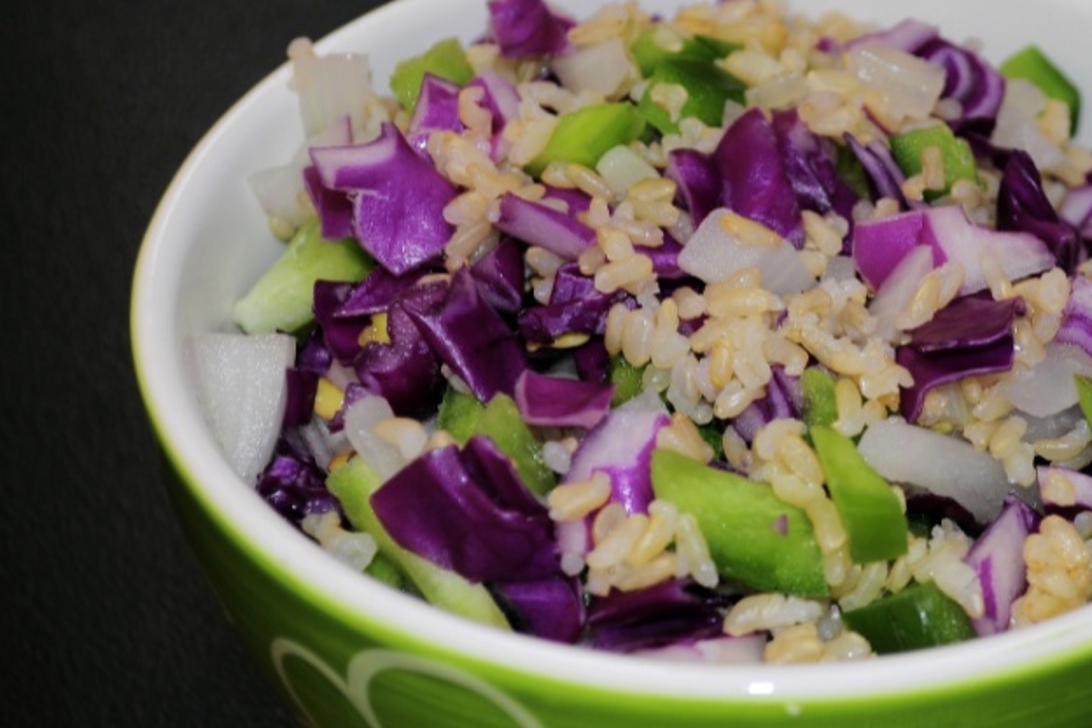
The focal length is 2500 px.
direct distance the salad at pixel [741, 336]–the green vegetable chunk at pixel [405, 559]: 2 inches
the green vegetable chunk at pixel [405, 559] camera distance: 11 inches
the white onion piece at pixel [242, 392] distance to camera: 12 inches
the salad at pixel [741, 336] depth (from camera): 12 inches
